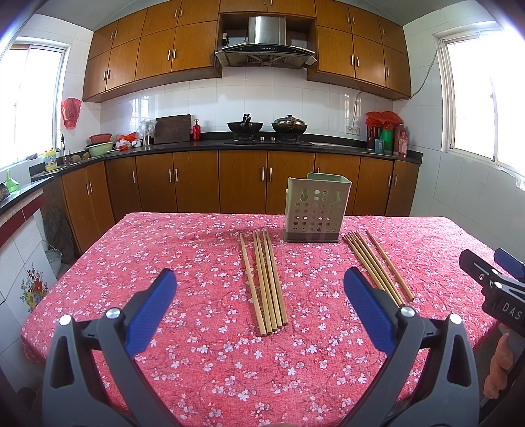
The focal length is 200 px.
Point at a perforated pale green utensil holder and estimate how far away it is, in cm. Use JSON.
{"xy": [318, 199], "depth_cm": 39.6}
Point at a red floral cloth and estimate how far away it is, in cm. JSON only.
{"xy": [206, 362], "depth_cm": 17.5}
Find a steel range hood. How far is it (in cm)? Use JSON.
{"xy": [265, 49], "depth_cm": 125.9}
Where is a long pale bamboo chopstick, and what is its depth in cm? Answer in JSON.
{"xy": [385, 257], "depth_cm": 36.6}
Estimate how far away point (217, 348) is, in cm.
19.5
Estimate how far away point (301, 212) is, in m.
0.410
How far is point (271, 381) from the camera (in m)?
0.159
